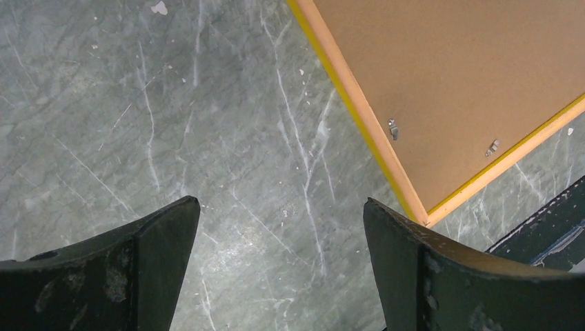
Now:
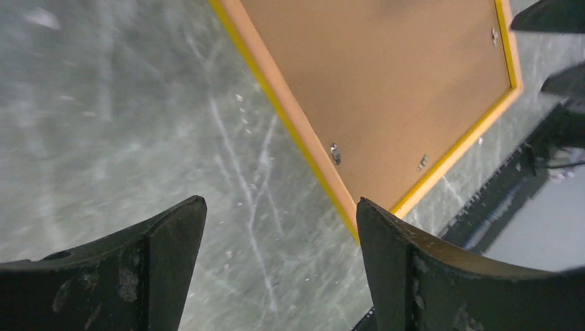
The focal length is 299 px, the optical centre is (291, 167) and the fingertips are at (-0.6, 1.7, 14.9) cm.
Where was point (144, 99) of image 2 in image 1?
[224, 70]
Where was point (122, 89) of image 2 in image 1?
[208, 61]
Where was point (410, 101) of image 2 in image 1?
[478, 82]
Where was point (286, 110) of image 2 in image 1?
[343, 83]
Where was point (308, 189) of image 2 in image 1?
[362, 162]
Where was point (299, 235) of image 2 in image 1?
[352, 206]
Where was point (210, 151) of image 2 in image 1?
[274, 117]
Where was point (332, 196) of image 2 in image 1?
[387, 172]
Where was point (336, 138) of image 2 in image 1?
[394, 114]
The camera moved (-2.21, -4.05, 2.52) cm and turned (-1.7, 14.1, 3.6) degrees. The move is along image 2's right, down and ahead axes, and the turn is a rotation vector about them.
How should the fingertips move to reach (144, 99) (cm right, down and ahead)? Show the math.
Same point in image 1: (224, 70)
Lens distortion: small
Corrected for the turn = (224, 70) rotated by (1.7, -14.1, -3.6) degrees = (132, 58)
Parallax in y = 58 - 99 = -41 px
Pixels from centre = 58 - 167 = -109 px
Depth = (focal length × move down - pixels from centre × move ahead) / parallax = (299 × (-4.05) - (-109) × 2.52) / (-41) = (-1210.95 - (-274.68)) / (-41) = -936.27 / (-41) = 22.8 cm
Right of the camera = (x - centre x) × depth / focal length = (144 - 291) × 22.8 / 299 = -11.2 cm
Down from the camera = (y - centre y) × depth / focal length = (99 - 167) × 22.8 / 299 = -5.2 cm
Offset = (right, down, depth) - fingertips = (-11.2, -5.2, 22.8) - (-0.6, 1.7, 14.9) = (-10.6, -6.9, 7.9) cm
Between the fingers? no
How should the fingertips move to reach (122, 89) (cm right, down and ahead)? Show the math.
Same point in image 1: (208, 61)
Lens distortion: small
Corrected for the turn = (208, 61) rotated by (1.7, -14.1, -3.6) degrees = (111, 47)
Parallax in y = 47 - 89 = -42 px
Pixels from centre = 47 - 167 = -120 px
Depth = (focal length × move down - pixels from centre × move ahead) / parallax = (299 × (-4.05) - (-120) × 2.52) / (-42) = (-1210.95 - (-302.4)) / (-42) = -908.55 / (-42) = 21.6 cm
Right of the camera ≈ -12.4 cm
Down from the camera ≈ -5.7 cm
Offset = (right, down, depth) - fingertips = (-12.4, -5.7, 21.6) - (-0.6, 1.7, 14.9) = (-11.8, -7.4, 6.7) cm
Between the fingers? no
